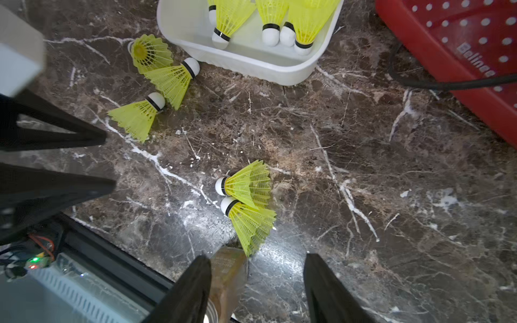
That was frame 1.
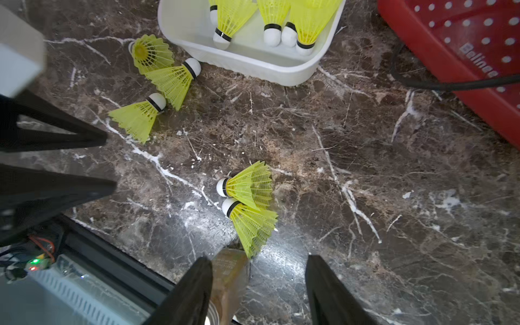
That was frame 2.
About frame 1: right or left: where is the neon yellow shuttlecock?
left
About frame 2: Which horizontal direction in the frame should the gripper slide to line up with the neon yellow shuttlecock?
left
